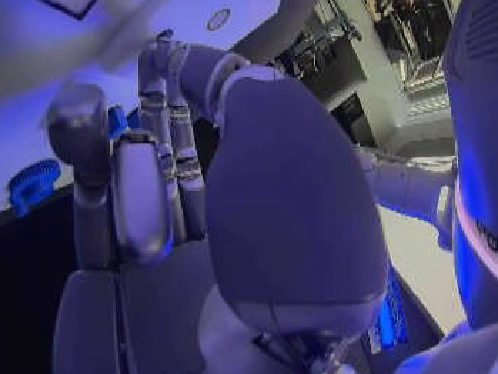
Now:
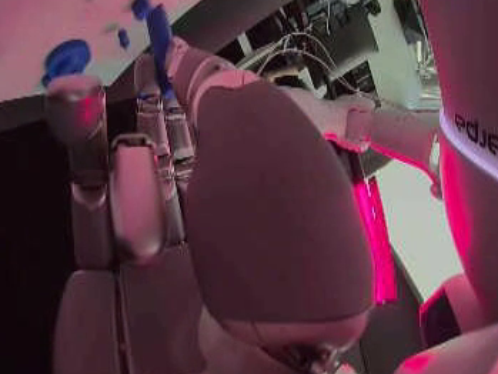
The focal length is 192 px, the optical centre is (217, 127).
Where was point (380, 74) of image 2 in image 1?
[368, 102]
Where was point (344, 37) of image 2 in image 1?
[332, 72]
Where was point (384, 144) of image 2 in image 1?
[388, 200]
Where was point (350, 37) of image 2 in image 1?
[337, 71]
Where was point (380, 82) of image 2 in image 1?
[369, 109]
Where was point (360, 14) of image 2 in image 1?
[346, 47]
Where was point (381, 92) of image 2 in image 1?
[371, 119]
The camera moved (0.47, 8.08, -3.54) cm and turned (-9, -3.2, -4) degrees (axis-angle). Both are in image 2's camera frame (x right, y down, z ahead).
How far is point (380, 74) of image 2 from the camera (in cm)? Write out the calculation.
Match in image 1: (368, 102)
Lens distortion: too large to triangulate
Estimated depth ≈ 191.1 cm
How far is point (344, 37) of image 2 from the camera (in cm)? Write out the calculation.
Match in image 1: (332, 72)
Lens distortion: too large to triangulate
Estimated depth ≈ 113.2 cm
